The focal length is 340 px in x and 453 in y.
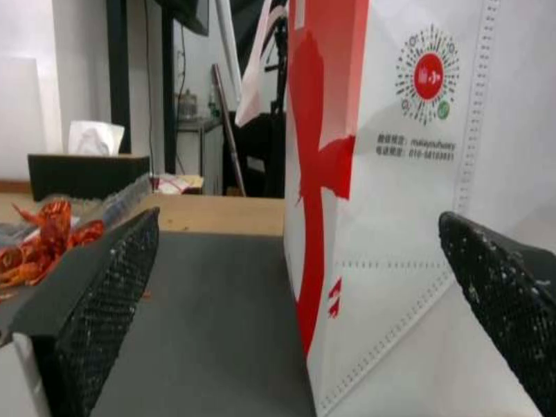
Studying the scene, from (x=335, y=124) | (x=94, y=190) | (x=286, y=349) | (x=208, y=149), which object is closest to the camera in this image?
(x=335, y=124)

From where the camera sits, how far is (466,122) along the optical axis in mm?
228

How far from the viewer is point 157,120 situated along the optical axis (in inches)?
54.97

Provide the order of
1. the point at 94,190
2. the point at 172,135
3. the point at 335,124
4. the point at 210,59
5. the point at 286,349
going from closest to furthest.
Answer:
the point at 335,124 → the point at 286,349 → the point at 94,190 → the point at 172,135 → the point at 210,59

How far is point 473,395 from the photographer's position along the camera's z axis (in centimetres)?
26.0

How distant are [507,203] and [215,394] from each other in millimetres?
249

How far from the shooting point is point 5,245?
1.678 ft

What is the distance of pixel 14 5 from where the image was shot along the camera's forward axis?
29.70 inches

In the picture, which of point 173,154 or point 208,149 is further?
point 208,149

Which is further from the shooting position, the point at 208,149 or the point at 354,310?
the point at 208,149

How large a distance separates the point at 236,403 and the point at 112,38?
0.886 meters

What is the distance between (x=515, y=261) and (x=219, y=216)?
0.641 m

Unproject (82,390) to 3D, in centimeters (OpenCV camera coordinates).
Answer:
(-4.5, 3.1, 7.6)

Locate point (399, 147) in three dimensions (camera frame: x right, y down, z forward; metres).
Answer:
(0.081, -0.031, 0.226)

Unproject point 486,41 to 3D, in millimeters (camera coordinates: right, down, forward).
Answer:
(135, -81, 219)

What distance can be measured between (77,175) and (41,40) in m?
0.277

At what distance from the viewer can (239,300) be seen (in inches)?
16.41

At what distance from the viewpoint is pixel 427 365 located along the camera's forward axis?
0.833ft

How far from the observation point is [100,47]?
0.966 meters

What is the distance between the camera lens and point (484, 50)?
22.1 cm

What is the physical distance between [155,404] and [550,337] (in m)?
0.269

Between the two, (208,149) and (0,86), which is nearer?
(0,86)

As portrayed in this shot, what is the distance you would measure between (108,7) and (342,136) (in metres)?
0.904
